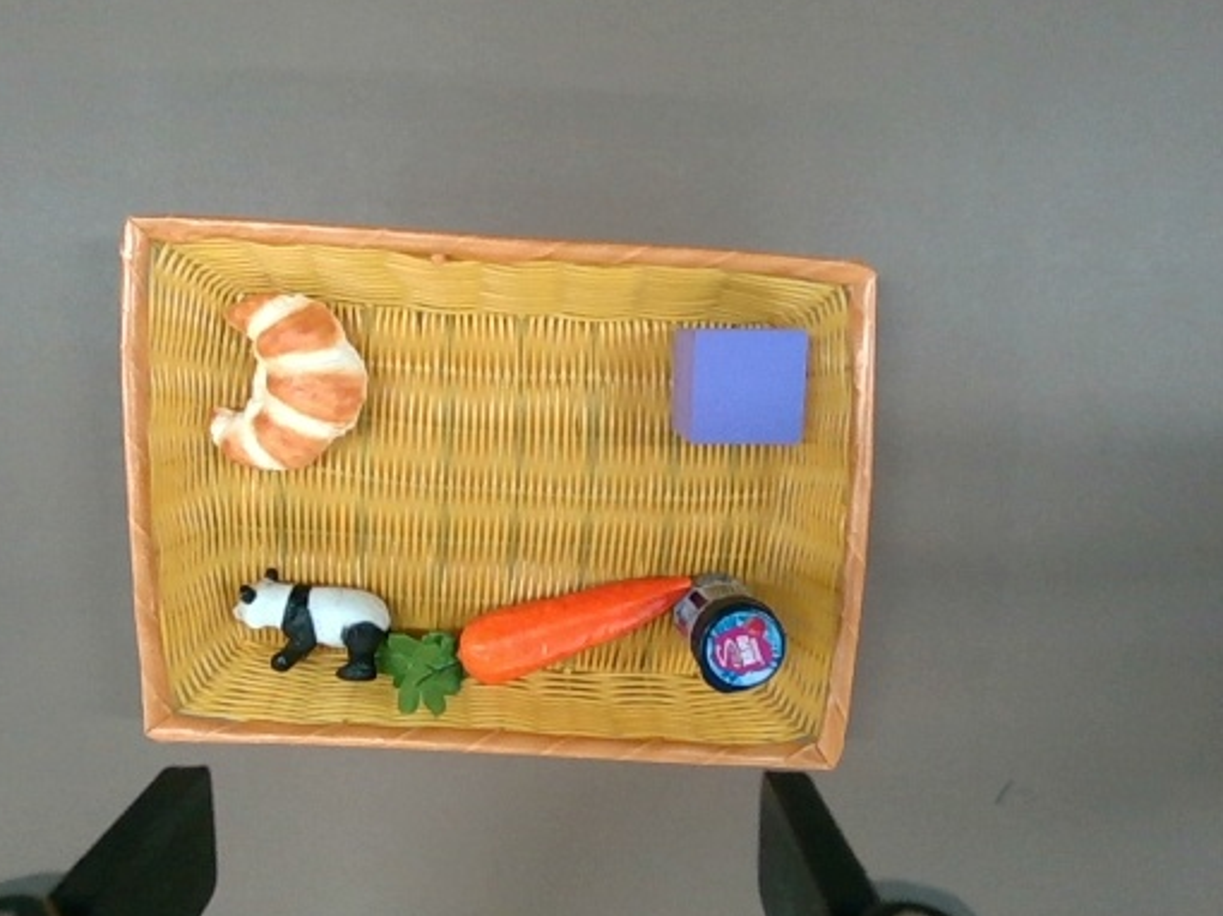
how wide the basket is? (in mm)
Answer: 277
How far would I have to move to get from the croissant near (310, 375) to the basket near (514, 466) in a straight line? (in mm)
Answer: 132
The basket, length end to end? (in mm)
Answer: 397
Looking at this photo, what's the depth of the basket? (in mm)
Answer: 557
